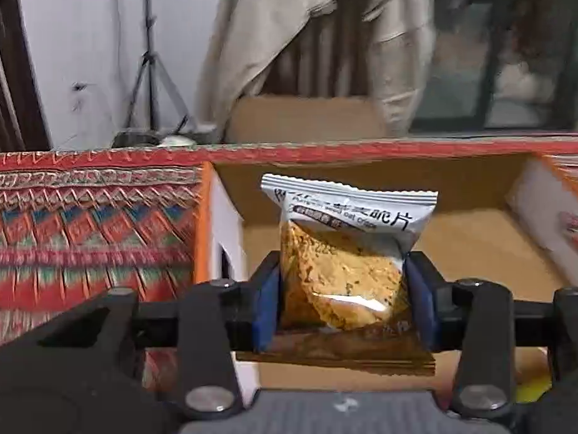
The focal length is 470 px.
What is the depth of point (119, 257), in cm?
34.4
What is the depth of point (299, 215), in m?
0.140
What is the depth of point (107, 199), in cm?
40.9
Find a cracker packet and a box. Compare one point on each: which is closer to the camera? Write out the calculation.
Cracker packet: pixel (346, 240), depth ~ 13.8 cm
Box: pixel (509, 221), depth ~ 44.0 cm
Comparison: 13.8 < 44.0
Answer: cracker packet
